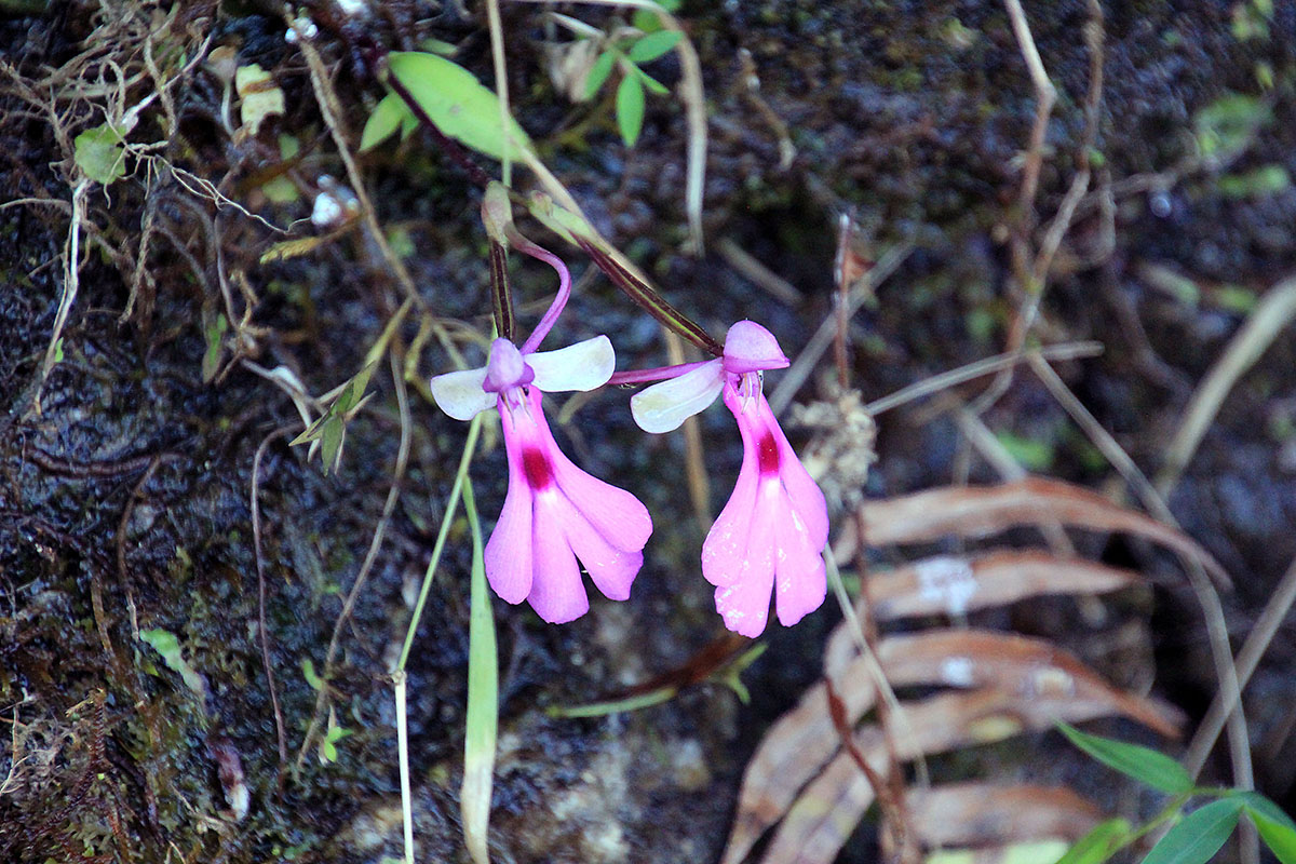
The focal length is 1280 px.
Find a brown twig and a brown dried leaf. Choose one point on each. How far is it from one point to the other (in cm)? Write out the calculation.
Brown twig: pixel (364, 564), depth ≈ 13.4 cm
Brown dried leaf: pixel (1004, 515), depth ≈ 16.4 cm
Difference in the image plane ≈ 7.5 cm
Depth difference = 16.4 - 13.4 = 3.0 cm
Distance = sqrt(difference in the image plane^2 + depth difference^2) = sqrt(7.5^2 + 3.0^2) = 8.1 cm
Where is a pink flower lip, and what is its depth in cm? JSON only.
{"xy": [765, 526], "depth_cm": 12.3}
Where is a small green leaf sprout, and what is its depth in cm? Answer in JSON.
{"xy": [631, 73], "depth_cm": 13.6}
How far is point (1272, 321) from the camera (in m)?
0.178
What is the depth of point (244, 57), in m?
0.132
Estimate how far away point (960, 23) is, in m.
0.151
